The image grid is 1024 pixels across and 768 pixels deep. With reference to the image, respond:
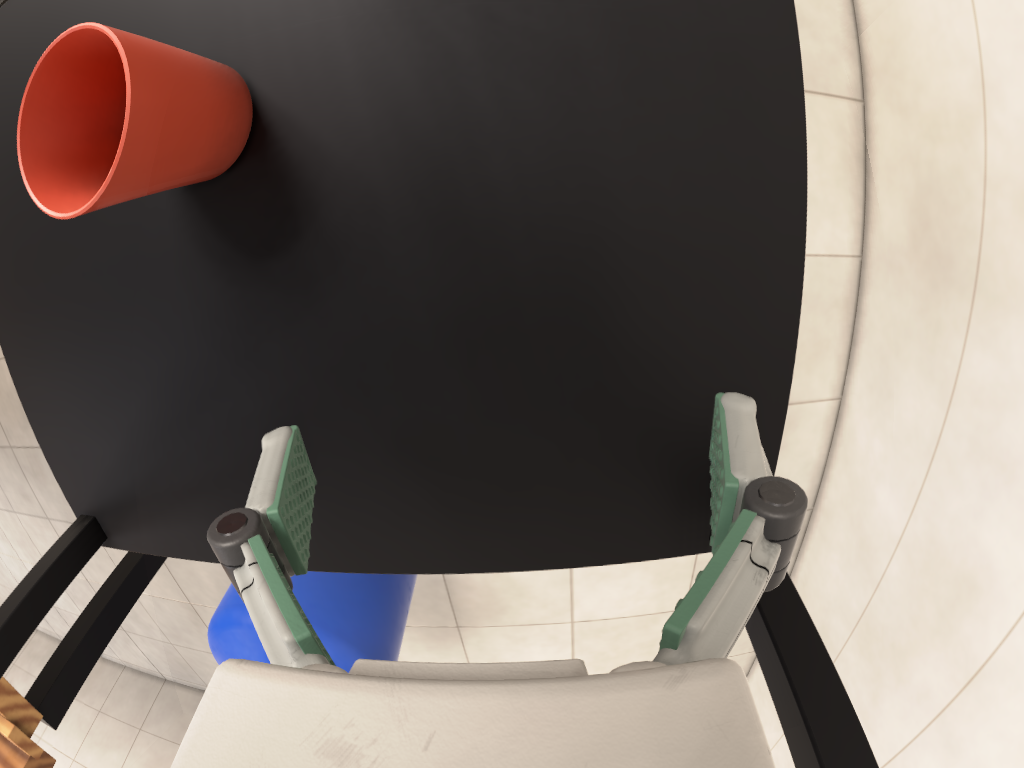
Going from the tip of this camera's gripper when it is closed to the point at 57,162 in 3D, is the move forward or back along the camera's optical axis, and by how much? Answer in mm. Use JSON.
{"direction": "back", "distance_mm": 39}

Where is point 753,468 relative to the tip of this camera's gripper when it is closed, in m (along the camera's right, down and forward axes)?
(0.062, 0.002, -0.048)

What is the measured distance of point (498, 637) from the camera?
1.184m

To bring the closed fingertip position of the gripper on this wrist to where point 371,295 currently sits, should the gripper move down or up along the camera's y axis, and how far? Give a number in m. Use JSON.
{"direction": "up", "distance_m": 0.060}

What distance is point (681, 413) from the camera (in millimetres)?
239

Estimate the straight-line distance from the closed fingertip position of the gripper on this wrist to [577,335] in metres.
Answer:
0.085

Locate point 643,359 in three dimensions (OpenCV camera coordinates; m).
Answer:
(0.063, -0.012, 0.227)

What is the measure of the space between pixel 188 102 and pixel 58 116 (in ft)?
0.216

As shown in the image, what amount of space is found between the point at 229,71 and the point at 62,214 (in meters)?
0.098

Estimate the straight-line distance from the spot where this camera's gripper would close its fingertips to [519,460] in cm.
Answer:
9.8

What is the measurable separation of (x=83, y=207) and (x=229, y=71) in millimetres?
95

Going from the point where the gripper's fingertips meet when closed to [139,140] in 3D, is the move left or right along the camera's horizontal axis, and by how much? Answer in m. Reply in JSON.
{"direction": "left", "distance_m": 0.117}

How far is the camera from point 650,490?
26.0 cm

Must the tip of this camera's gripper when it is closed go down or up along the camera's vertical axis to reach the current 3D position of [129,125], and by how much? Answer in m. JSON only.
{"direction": "up", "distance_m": 0.099}

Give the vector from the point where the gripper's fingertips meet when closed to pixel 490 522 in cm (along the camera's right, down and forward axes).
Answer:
(-1.0, 6.0, 11.4)

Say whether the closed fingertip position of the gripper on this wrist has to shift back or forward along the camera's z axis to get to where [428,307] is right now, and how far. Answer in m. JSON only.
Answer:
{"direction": "forward", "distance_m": 0.062}

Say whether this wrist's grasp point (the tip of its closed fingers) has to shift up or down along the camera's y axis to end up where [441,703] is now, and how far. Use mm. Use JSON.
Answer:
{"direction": "down", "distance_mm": 20}

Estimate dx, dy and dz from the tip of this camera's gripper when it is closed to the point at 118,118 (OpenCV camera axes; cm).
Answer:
(-17.5, -13.9, -1.2)

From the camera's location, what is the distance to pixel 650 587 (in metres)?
1.092

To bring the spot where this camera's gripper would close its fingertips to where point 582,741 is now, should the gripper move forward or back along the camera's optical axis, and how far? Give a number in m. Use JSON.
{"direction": "back", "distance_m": 0.113}
